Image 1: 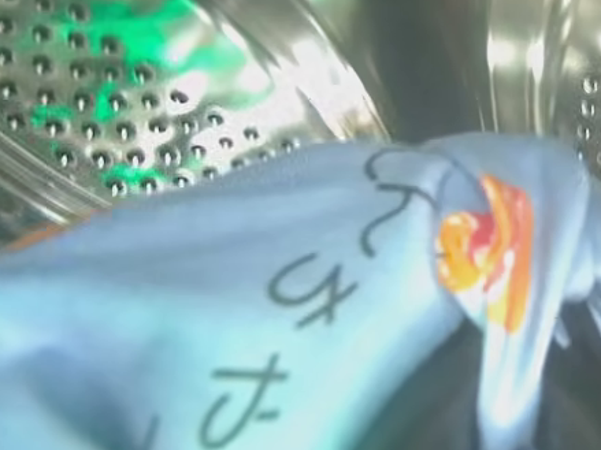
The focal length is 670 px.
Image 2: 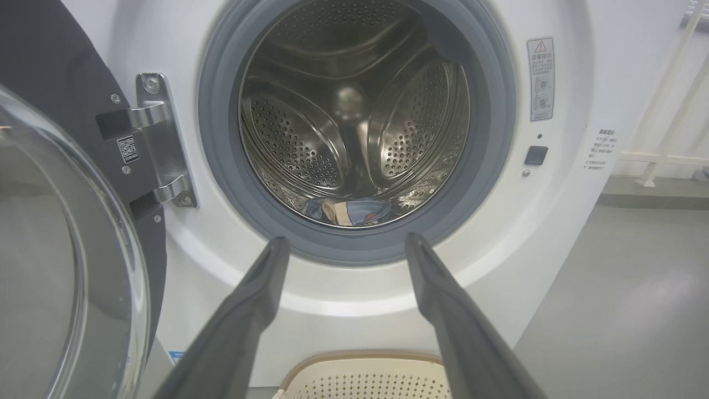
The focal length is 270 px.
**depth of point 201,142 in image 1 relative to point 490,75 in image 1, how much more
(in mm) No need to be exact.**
60 millimetres.

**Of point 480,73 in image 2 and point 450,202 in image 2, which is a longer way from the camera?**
Point 450,202 in image 2.

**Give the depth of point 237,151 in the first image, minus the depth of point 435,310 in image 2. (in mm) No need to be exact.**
289 millimetres.

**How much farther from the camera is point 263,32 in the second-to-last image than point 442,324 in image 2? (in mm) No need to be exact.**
246 millimetres.

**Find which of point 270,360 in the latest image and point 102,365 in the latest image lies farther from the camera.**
Point 270,360 in the latest image.

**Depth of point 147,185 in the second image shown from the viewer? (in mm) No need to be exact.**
242 millimetres.

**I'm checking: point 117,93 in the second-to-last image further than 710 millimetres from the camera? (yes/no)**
No.

